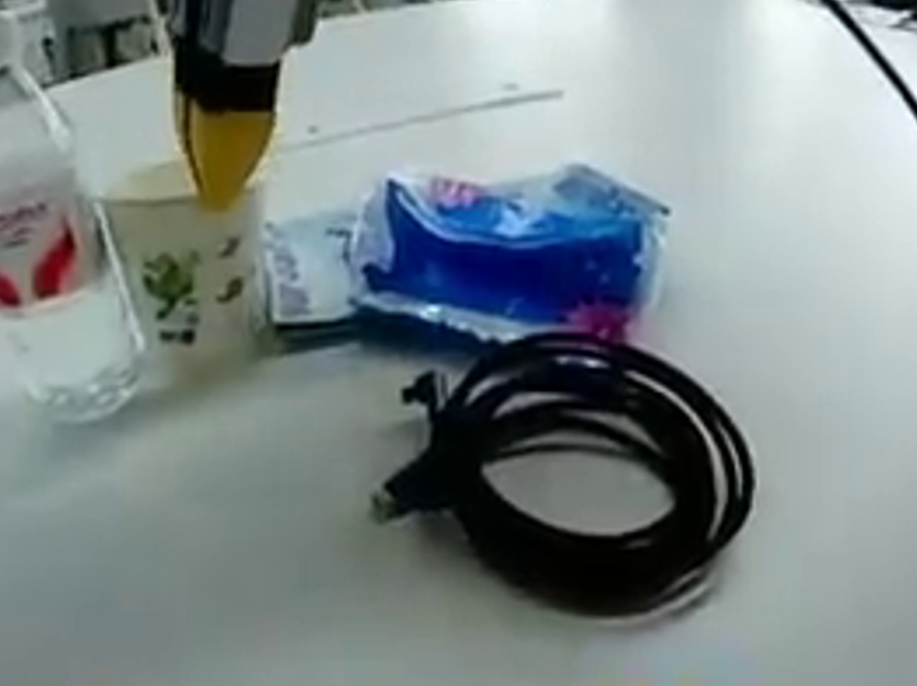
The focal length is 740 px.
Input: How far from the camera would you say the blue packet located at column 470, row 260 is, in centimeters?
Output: 32.8 centimetres
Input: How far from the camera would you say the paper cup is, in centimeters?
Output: 29.1 centimetres
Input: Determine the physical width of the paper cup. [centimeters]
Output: 5.8 centimetres
